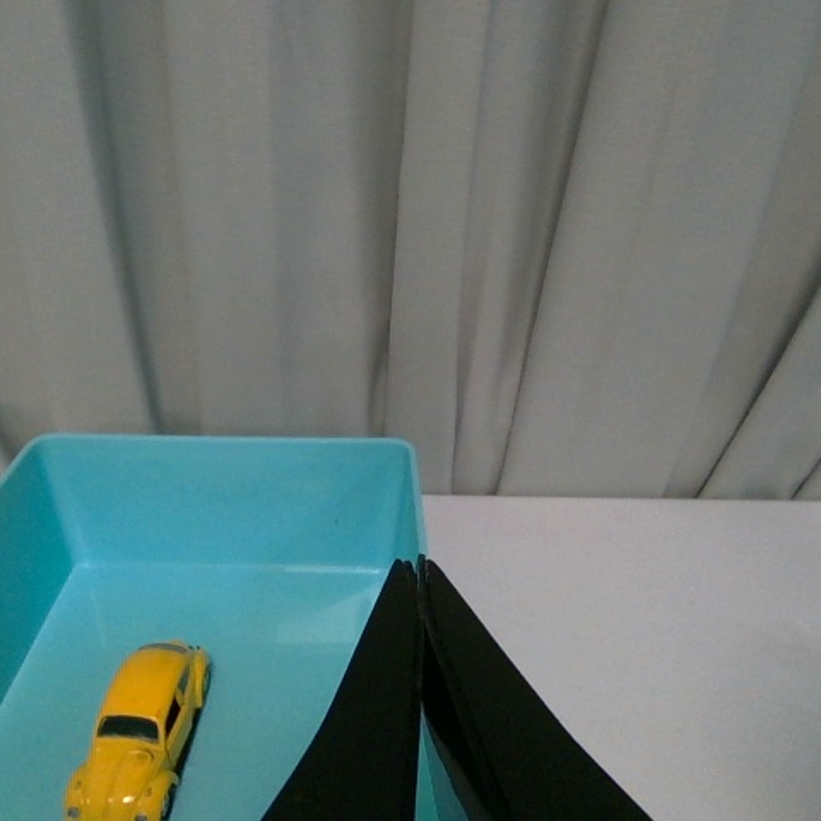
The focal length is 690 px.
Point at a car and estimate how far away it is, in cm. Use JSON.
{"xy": [129, 779], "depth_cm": 30.3}
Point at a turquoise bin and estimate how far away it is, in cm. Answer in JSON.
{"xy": [247, 548], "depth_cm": 45.6}
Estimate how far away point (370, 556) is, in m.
0.458
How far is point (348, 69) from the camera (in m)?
0.375
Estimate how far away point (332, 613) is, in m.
0.430
